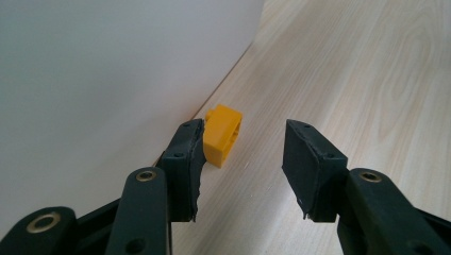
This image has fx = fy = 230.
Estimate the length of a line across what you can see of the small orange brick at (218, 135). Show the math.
Actual size ≈ 4.3 cm
Opposite edges: (212, 164), (226, 106)
Size in the image = √((226 − 212)² + (164 − 106)²) = 60 px
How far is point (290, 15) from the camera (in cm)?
26.1
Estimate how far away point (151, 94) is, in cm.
10.9
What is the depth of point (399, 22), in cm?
26.6
